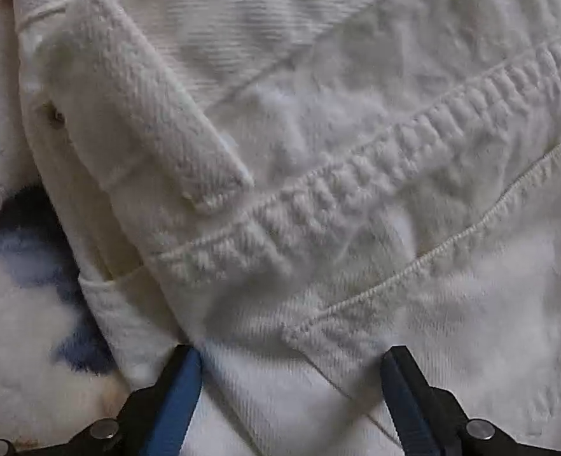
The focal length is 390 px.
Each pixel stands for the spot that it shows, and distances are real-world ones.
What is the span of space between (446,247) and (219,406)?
0.081m

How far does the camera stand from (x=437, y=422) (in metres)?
0.073

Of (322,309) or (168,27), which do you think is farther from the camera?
(322,309)

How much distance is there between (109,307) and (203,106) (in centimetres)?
5.8

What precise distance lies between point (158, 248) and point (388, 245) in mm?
60

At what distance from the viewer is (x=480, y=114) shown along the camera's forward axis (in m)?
0.099

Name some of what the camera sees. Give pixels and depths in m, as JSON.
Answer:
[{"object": "white pants", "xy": [350, 174], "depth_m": 0.094}]

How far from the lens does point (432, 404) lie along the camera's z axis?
0.079 m

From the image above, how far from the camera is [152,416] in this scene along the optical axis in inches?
2.94

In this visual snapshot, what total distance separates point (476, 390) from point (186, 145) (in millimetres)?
124

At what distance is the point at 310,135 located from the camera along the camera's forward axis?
9.1cm

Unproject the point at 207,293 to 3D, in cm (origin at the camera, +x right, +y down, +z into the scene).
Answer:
(-1.8, 1.6, 9.7)

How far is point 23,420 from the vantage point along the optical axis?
8.3 centimetres

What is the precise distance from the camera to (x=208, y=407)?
105 mm

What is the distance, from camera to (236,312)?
10.0 centimetres

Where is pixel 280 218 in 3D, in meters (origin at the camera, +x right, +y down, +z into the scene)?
(0.000, -0.002, 0.091)

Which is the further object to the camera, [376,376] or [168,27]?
[376,376]
